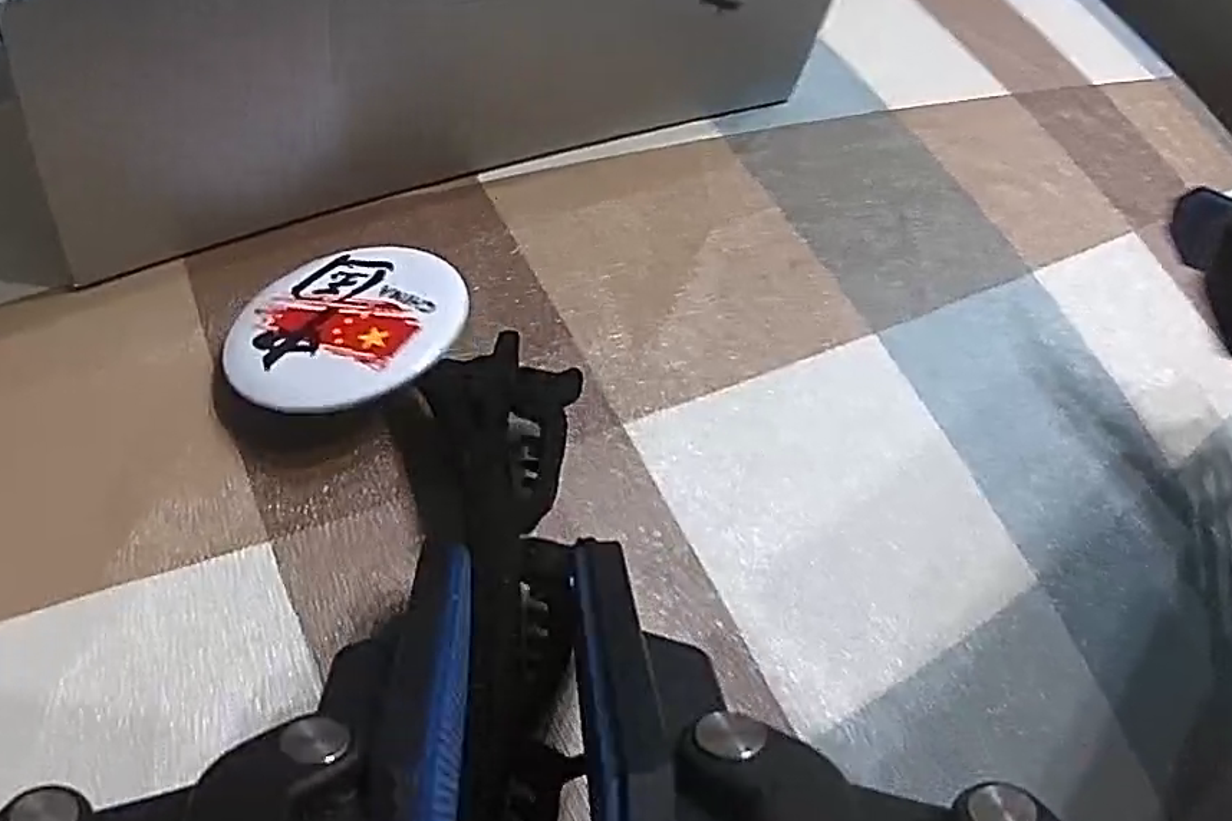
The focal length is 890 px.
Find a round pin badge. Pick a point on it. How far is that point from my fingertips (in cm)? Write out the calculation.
Where the fingertips would meet: pixel (518, 585), depth ≈ 13.1 cm
Round pin badge: pixel (346, 327), depth ≈ 14.0 cm
Forward = object depth - fingertip depth = 14.0 - 13.1 = 0.9 cm
Right of the fingertips ≈ -2.8 cm
Down from the fingertips ≈ -3.9 cm
Distance = √(forward² + right² + down²) = √(0.9² + (-2.8)² + (-3.9)²) = 4.9 cm
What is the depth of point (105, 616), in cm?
12.0
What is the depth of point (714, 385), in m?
0.16
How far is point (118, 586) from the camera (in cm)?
12.3
